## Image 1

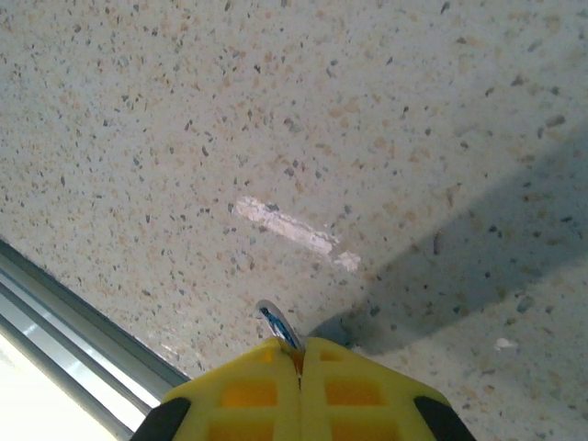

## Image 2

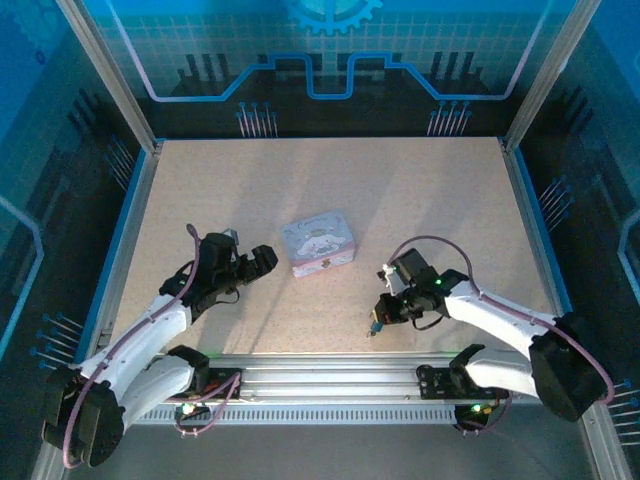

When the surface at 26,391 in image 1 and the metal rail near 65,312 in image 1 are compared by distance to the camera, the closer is the metal rail near 65,312 in image 1.
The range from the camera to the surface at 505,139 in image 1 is 3.4 in.
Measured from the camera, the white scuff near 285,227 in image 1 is 4.9 in away.
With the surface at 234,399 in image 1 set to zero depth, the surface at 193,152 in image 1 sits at 2.5 in.
